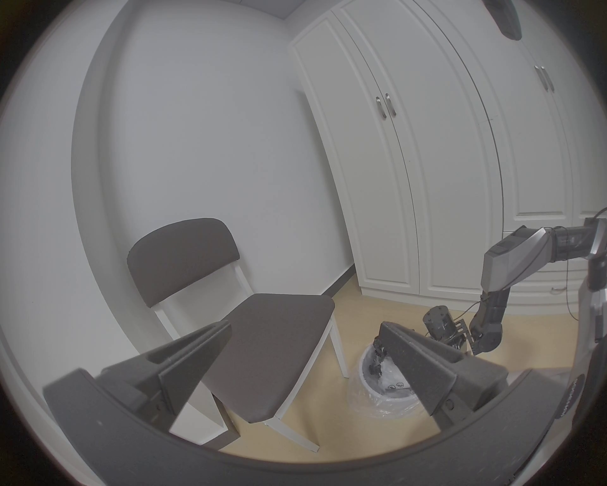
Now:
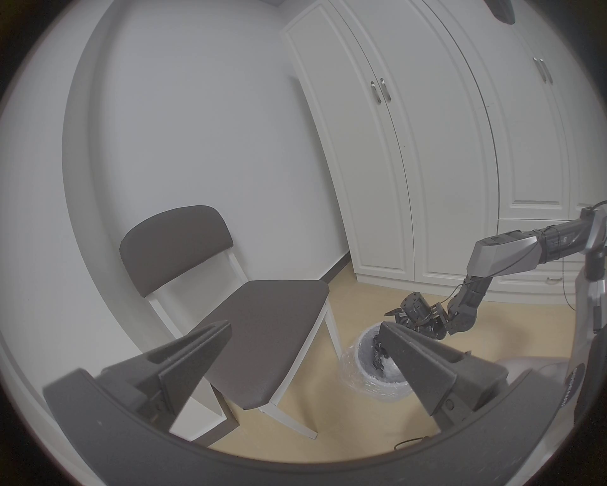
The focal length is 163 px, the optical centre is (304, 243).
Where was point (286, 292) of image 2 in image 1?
[292, 307]
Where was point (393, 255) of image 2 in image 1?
[398, 269]
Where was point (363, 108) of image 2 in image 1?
[368, 123]
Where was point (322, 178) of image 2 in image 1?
[327, 192]
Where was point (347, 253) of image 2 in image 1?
[352, 267]
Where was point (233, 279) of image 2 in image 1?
[239, 291]
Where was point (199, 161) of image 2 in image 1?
[208, 175]
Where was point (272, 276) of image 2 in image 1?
[277, 289]
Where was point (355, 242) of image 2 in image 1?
[360, 255]
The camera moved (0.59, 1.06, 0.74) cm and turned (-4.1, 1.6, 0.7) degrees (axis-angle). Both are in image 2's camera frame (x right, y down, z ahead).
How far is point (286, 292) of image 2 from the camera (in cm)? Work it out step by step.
Same point in image 1: (292, 307)
Lens distortion: small
Without the rotation = (292, 307) rotated by (4.1, -1.6, -0.7) degrees = (288, 294)
Disparity in x = 288 - 286 = 2 px, too small to triangulate
Depth ≈ 49.2 cm
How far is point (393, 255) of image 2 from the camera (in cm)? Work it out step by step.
Same point in image 1: (398, 269)
Lens distortion: too large to triangulate
Depth ≈ 84.4 cm
